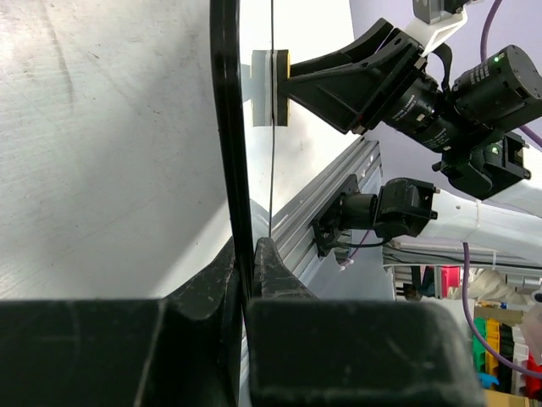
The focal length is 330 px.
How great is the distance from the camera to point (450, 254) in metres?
0.803

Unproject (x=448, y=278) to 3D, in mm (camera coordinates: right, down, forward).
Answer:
(836, 326, 1501)

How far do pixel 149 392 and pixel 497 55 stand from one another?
37.7 centimetres

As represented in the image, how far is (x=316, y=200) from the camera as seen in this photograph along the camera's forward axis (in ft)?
1.710

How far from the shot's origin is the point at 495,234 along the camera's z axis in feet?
1.522

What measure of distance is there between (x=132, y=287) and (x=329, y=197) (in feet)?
1.277

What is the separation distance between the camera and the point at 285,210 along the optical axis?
443 mm

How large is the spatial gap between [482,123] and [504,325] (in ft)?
9.242

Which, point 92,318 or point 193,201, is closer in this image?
point 92,318

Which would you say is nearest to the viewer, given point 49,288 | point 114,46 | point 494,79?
point 49,288

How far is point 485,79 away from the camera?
0.304 meters

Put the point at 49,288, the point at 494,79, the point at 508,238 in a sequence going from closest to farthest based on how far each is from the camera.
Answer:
the point at 49,288 → the point at 494,79 → the point at 508,238

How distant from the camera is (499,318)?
2.463m

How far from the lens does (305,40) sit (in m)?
0.482

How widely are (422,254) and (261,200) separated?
0.617m

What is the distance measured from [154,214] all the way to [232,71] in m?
0.209

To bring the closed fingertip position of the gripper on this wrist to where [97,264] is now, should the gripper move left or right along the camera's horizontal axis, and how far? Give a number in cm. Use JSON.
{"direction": "left", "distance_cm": 10.9}

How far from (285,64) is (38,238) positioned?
252mm

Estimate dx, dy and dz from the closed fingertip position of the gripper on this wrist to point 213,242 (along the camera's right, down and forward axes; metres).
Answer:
(-0.044, 0.018, 0.175)

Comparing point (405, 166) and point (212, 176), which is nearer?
point (212, 176)

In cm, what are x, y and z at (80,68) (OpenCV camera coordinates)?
(-12.0, -9.0, 21.4)

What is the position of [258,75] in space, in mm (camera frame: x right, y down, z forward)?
(-6, -126, 320)

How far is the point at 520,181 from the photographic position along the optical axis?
14.74 inches

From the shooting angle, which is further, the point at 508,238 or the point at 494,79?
the point at 508,238

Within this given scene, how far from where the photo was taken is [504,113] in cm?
31.1

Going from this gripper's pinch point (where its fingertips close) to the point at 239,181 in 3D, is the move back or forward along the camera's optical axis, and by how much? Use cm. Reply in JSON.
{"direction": "back", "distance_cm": 5.9}

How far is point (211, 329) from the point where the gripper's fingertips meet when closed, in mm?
91
